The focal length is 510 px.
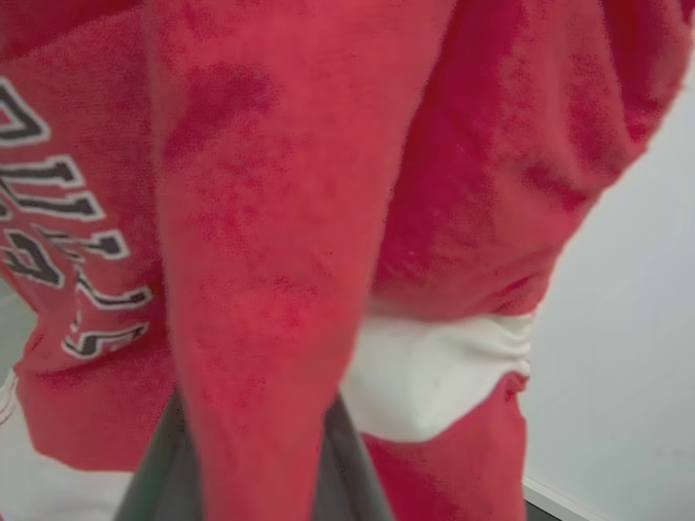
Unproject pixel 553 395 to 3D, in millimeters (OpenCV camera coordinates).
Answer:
(243, 163, 650)

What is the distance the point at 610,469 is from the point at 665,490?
0.057 meters

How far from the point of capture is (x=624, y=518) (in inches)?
25.69

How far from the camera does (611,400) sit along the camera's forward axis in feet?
2.021

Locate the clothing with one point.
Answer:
(268, 157)

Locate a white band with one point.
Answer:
(431, 372)

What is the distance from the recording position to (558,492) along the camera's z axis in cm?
68.6

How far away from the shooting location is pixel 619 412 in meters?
0.616

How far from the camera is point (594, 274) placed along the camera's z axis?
0.578m

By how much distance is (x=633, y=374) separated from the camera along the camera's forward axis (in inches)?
23.38

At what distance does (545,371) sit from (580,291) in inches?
4.37

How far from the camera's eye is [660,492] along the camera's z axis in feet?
2.041

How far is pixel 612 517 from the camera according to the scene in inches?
26.02

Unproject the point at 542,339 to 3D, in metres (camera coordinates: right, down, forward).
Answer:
(0.222, 0.091, 0.627)
